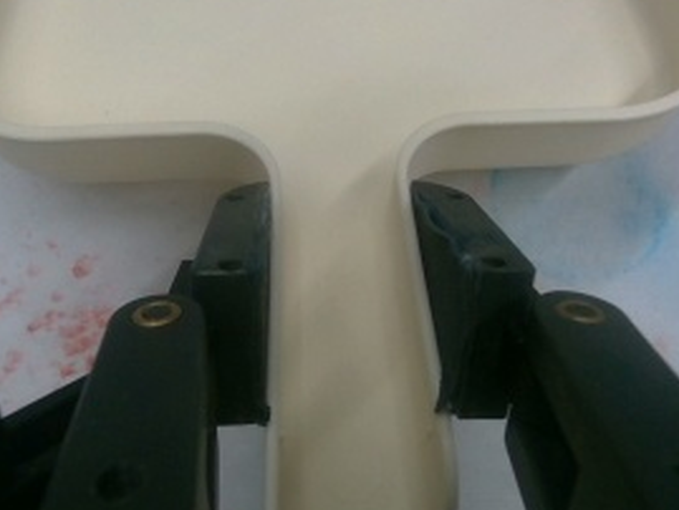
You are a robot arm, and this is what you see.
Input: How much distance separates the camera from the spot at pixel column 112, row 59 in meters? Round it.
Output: approx. 0.13 metres
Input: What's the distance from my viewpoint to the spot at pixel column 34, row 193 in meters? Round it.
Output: approx. 0.14 metres
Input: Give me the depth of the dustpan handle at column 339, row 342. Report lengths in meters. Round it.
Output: approx. 0.10 metres
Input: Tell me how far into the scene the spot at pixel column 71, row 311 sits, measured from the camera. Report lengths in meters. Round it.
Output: approx. 0.13 metres
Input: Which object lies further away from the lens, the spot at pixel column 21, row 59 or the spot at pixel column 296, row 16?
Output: the spot at pixel column 296, row 16
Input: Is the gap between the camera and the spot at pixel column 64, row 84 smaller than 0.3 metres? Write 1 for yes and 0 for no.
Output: 1
